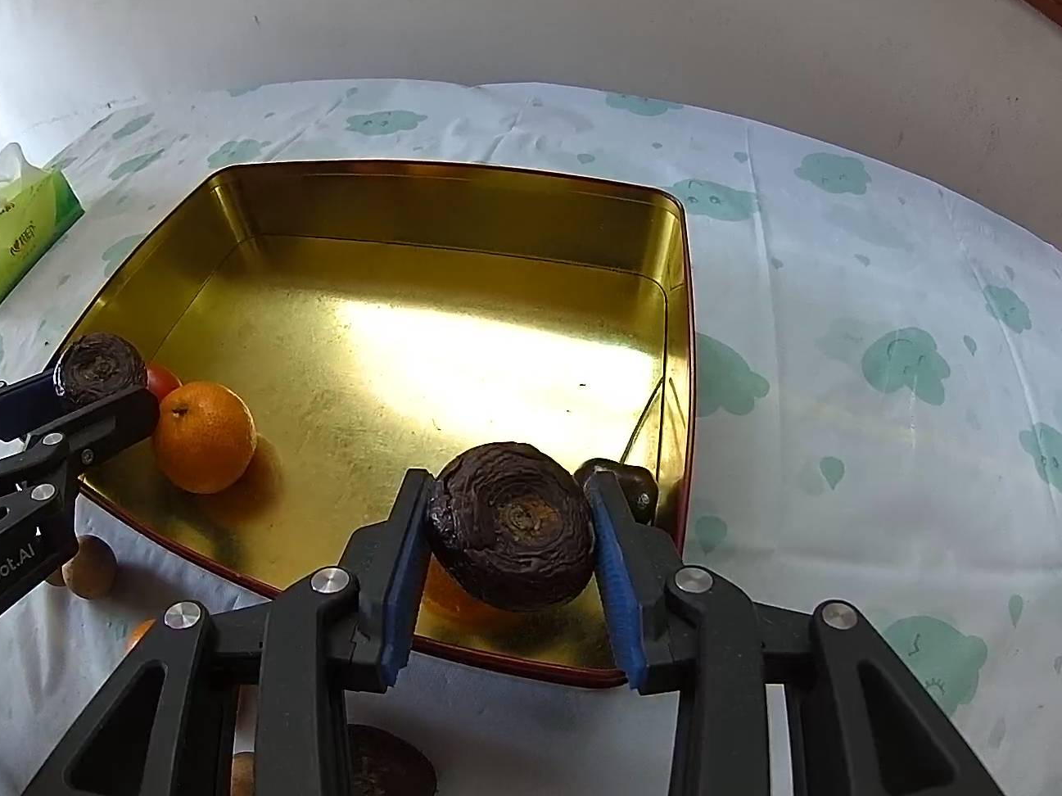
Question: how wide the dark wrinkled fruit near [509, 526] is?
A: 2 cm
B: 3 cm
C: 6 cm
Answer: B

